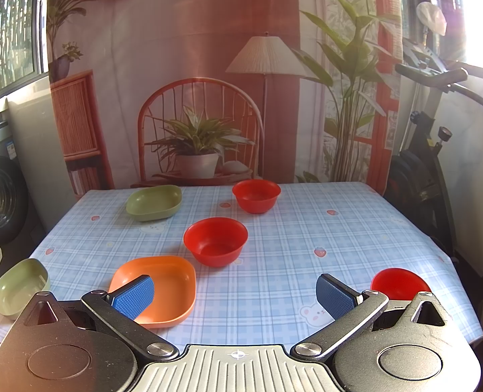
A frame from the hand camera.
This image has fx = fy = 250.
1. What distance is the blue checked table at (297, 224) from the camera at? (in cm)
55 cm
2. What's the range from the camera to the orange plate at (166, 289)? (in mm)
382 mm
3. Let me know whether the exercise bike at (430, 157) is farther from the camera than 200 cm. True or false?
false
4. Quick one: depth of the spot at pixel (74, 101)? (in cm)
67 cm
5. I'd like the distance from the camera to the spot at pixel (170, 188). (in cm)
66 cm
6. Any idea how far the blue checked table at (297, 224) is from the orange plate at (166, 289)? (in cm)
31 cm
